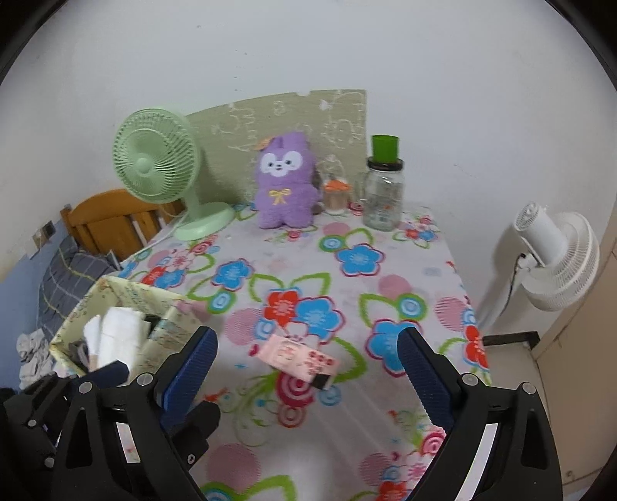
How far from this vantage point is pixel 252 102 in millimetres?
460

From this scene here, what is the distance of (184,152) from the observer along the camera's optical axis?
36.6 centimetres

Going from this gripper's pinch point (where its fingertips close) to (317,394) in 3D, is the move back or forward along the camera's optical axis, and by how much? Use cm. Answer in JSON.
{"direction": "forward", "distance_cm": 10.0}

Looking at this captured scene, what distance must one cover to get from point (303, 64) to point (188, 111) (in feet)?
1.070

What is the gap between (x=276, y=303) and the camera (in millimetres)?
339

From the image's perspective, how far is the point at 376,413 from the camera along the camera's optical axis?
20.3cm

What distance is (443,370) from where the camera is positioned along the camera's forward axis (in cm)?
7.2

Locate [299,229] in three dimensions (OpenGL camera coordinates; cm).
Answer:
(-1.7, 7.2, -49.5)

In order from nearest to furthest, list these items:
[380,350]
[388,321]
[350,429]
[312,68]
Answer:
[350,429] < [380,350] < [388,321] < [312,68]

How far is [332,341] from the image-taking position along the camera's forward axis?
0.281 metres

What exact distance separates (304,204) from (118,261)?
0.940 metres

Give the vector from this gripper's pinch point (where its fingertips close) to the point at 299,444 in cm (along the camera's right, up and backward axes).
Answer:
(-0.9, -14.2, -5.6)

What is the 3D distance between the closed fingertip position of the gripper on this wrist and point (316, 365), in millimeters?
145

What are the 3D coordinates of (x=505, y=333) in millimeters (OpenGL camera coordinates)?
(992, -347, -840)

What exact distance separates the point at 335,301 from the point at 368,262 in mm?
103

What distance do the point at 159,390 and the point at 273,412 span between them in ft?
0.632

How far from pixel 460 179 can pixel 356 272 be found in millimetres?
401

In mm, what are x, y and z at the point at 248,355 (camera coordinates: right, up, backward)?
(-72, -113, -274)

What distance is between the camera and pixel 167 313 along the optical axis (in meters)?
0.208

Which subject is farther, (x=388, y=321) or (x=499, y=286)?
(x=499, y=286)

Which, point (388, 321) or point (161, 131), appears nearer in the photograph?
point (388, 321)

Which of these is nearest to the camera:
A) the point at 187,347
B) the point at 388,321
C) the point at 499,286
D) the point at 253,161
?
the point at 187,347

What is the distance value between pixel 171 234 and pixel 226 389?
0.461m

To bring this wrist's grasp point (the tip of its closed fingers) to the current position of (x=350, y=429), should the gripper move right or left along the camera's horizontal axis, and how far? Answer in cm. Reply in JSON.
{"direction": "right", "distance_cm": 4.3}

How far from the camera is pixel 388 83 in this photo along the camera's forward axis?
386 mm

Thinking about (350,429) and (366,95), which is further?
(366,95)

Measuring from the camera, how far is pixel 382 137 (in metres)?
0.371
